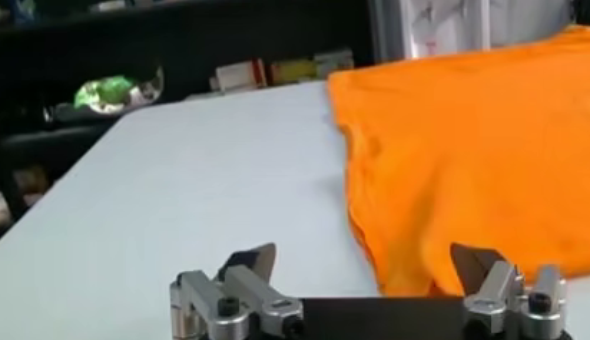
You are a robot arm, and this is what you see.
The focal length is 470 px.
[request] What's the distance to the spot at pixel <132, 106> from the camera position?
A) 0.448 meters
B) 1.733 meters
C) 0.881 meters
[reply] B
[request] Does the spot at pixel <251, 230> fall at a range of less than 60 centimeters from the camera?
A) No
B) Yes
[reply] B
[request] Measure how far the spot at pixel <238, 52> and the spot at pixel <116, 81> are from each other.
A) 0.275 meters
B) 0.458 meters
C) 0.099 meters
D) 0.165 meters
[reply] B
